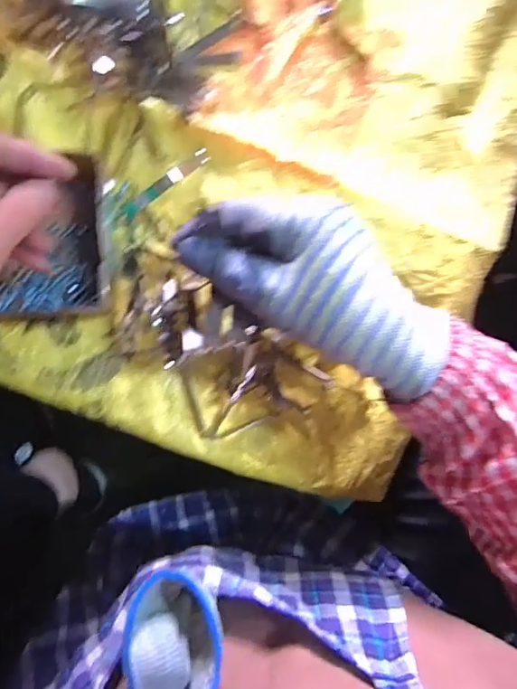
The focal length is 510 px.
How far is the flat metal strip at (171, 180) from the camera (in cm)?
37.0
